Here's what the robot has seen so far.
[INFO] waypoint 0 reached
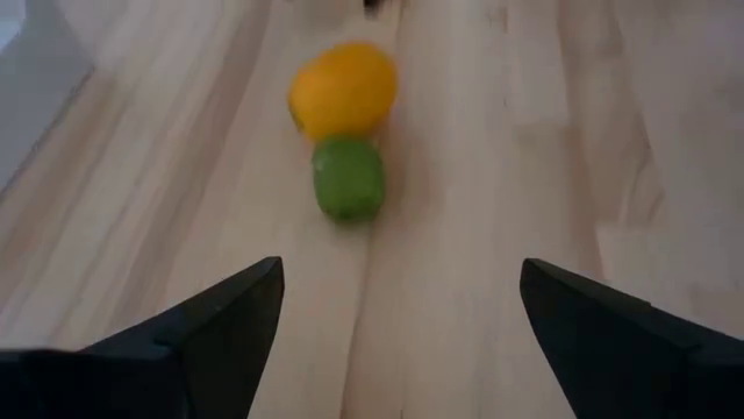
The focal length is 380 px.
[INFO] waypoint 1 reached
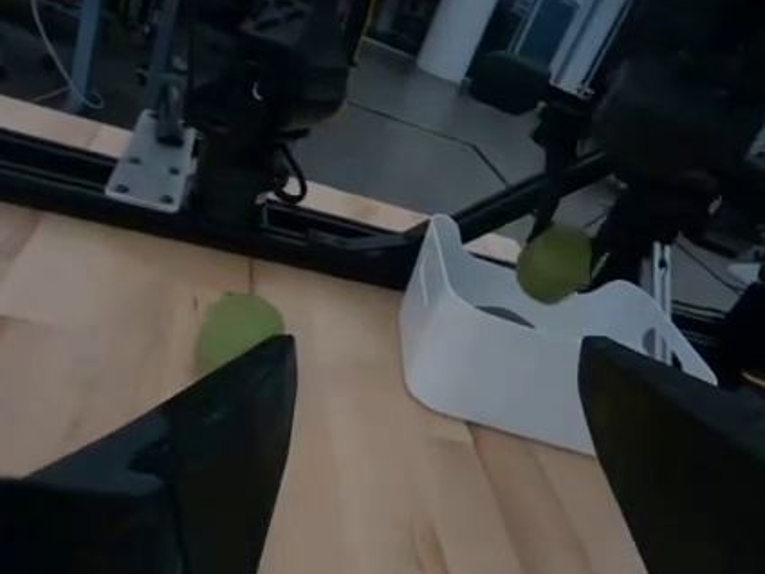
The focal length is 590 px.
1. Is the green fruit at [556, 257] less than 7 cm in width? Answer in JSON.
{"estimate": true}
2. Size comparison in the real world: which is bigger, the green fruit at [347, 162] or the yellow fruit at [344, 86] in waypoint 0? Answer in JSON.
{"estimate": "yellow fruit"}
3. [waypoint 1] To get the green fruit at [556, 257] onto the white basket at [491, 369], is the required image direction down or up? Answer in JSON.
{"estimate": "down"}
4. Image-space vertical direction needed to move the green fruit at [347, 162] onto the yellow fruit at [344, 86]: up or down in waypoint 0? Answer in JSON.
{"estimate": "up"}
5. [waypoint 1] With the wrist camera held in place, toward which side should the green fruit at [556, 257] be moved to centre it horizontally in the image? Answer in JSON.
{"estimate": "left"}
